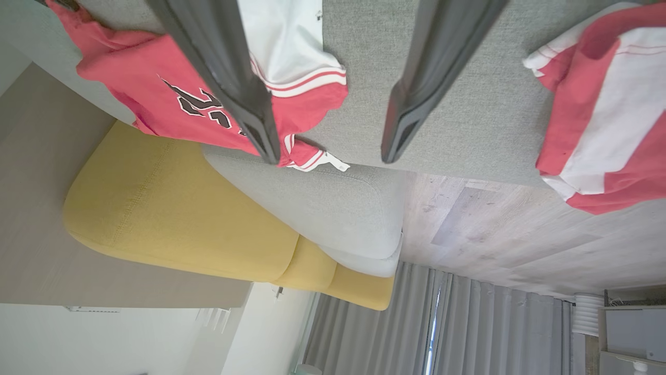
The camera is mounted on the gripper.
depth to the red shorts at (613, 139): 0.175 m
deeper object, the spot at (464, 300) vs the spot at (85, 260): The spot at (464, 300)
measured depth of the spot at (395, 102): 0.083 m
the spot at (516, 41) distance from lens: 0.170 m
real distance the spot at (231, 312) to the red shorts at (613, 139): 2.068 m
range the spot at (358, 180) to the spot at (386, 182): 0.078 m
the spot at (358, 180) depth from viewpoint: 0.600 m
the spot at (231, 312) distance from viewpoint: 1.754 m
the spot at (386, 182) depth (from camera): 0.631 m
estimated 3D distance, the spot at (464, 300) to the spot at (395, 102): 3.686 m
